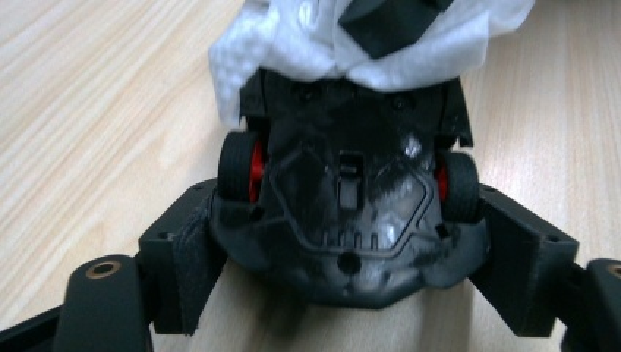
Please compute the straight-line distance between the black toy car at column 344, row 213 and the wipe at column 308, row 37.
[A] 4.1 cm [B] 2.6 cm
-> A
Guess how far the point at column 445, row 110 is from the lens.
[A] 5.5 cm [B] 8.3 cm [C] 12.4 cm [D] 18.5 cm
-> B
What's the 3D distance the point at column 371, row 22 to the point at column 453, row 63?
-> 2.5 cm
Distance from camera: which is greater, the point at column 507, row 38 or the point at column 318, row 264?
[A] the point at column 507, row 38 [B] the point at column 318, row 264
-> A
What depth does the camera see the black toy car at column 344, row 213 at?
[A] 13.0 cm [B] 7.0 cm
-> B
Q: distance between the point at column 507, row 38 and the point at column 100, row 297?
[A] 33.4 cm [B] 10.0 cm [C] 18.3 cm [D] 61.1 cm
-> C
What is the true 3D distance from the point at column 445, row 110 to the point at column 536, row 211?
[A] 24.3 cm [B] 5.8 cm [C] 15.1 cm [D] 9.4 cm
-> B
